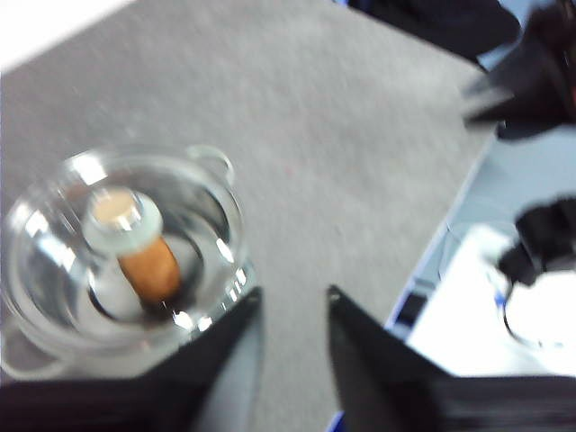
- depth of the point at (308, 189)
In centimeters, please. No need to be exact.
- 64 centimeters
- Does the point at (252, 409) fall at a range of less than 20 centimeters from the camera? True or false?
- false
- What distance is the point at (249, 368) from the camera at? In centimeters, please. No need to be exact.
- 11 centimeters
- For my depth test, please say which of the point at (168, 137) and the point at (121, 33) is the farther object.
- the point at (121, 33)
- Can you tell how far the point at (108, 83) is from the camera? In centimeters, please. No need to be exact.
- 72 centimeters
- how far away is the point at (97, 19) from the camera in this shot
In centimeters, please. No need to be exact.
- 81 centimeters
